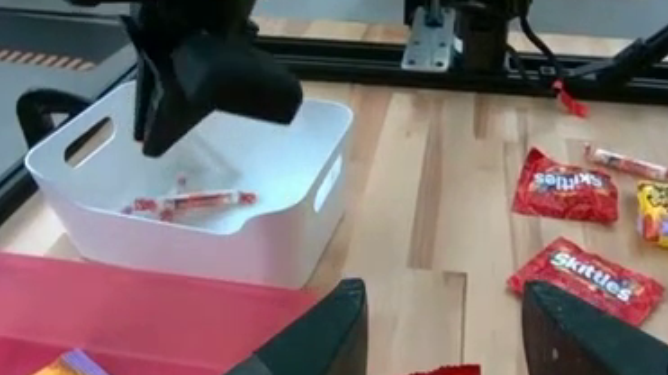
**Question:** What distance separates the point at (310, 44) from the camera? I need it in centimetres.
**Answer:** 70.1 centimetres

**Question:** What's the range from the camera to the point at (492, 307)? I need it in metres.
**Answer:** 0.379 metres

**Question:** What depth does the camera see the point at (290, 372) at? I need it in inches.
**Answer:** 2.7 inches

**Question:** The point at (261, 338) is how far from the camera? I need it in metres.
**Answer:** 0.333 metres

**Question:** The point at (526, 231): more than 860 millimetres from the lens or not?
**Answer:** no

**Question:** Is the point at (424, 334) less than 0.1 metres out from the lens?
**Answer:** no

